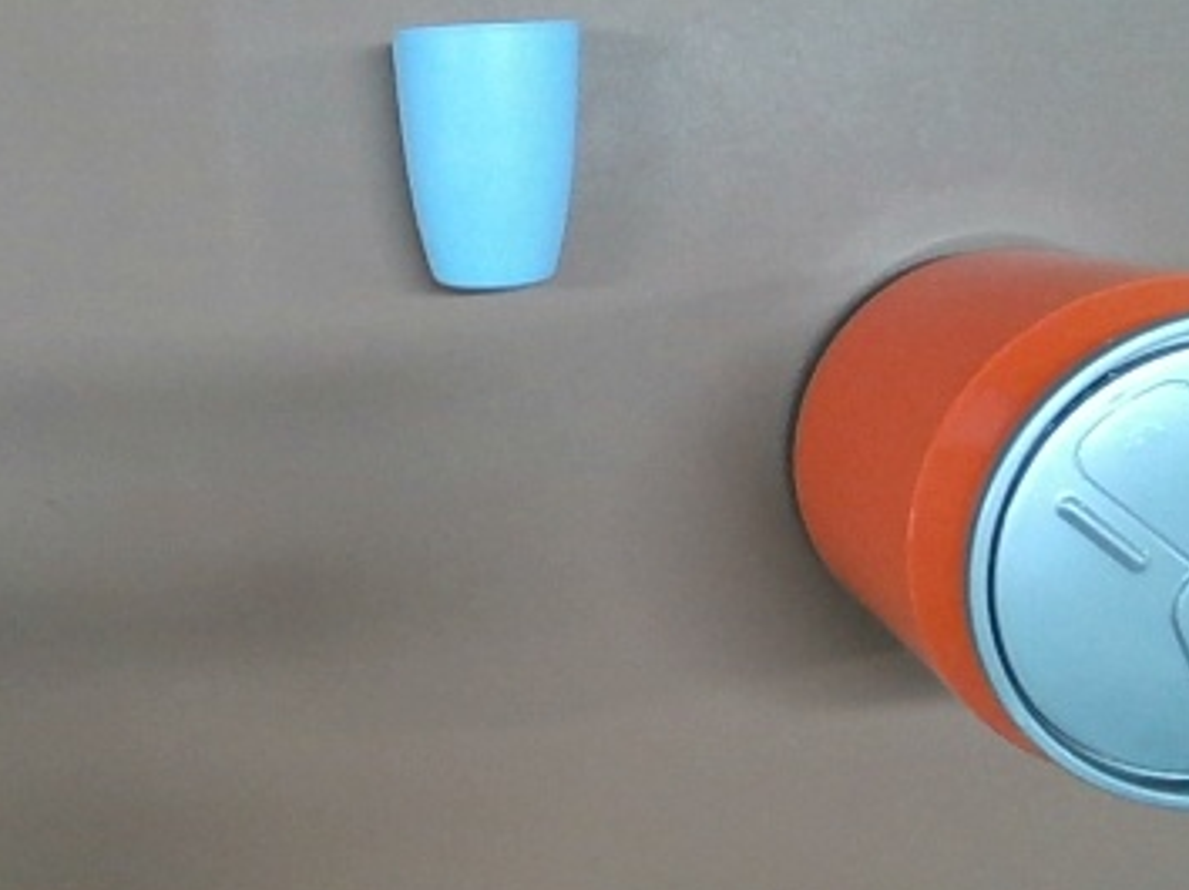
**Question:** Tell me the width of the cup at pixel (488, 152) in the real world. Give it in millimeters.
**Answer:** 69 millimeters.

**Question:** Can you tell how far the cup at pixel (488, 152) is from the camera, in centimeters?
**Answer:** 50.2 centimeters.

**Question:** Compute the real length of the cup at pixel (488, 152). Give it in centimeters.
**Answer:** 10.7 centimeters.

